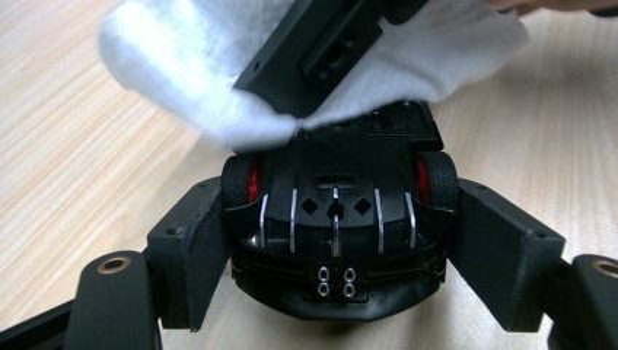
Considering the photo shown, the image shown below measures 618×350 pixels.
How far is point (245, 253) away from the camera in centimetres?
8.0

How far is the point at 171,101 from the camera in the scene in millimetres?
82

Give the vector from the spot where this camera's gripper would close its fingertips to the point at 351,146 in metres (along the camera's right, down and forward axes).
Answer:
(0.002, -0.014, -0.025)

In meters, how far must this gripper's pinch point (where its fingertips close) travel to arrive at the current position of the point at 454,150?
0.06

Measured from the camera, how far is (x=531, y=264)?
0.06m

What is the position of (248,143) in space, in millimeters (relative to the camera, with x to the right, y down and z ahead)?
(-16, -8, 83)

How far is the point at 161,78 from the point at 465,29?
0.10 m

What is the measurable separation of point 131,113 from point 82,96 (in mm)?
45

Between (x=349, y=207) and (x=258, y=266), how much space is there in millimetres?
28

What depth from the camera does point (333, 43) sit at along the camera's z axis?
7.8 cm

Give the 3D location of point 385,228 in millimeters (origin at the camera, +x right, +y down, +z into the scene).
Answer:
(18, 13, 73)

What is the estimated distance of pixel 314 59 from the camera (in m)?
0.08

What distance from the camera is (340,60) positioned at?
0.266 ft

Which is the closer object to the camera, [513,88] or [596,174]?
[596,174]

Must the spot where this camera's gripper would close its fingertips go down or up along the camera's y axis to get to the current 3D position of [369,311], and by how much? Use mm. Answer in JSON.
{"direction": "down", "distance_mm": 26}

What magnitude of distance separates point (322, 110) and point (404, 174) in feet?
0.09

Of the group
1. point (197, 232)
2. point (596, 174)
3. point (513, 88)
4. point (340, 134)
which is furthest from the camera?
point (513, 88)

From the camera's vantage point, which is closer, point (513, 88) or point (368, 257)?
point (368, 257)

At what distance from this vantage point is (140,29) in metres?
0.07

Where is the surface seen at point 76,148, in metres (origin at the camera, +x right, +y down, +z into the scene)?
(-0.126, -0.014, 0.171)

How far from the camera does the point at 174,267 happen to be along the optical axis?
0.203ft

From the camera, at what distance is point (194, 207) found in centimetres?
7.2

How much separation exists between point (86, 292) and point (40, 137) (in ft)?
0.59

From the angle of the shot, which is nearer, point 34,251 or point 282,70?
point 282,70

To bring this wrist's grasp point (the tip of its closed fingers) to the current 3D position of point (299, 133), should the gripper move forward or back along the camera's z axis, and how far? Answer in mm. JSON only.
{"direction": "back", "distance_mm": 23}

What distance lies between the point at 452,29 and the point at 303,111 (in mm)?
59

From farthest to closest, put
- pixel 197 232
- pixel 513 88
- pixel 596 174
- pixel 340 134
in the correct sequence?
pixel 513 88
pixel 596 174
pixel 340 134
pixel 197 232
